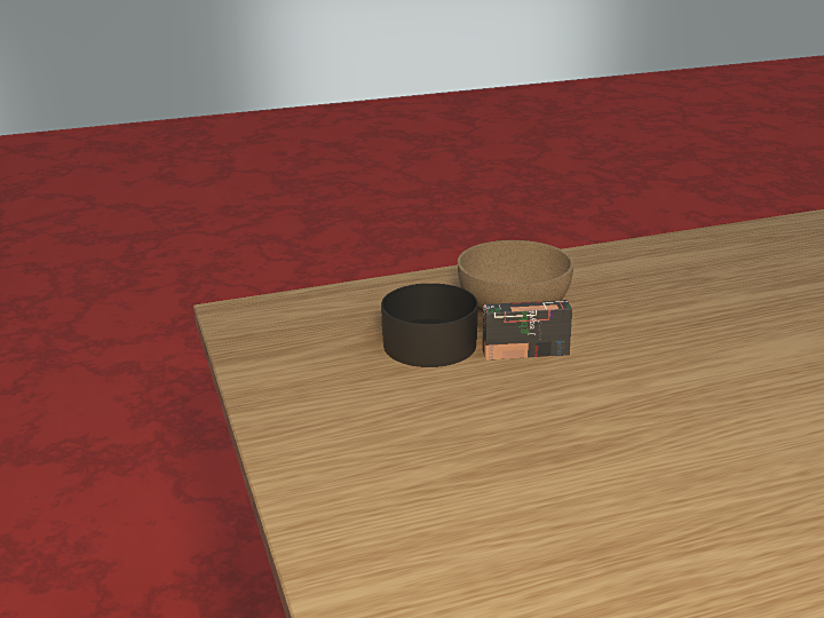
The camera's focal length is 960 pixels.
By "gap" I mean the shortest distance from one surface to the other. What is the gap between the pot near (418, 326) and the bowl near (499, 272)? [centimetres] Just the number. 0.9
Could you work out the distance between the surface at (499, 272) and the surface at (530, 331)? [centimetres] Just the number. 17.6
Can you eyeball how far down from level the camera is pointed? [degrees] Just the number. 26
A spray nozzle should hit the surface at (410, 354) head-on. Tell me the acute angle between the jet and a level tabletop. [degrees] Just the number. 2
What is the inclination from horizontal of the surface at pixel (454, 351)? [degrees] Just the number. 88
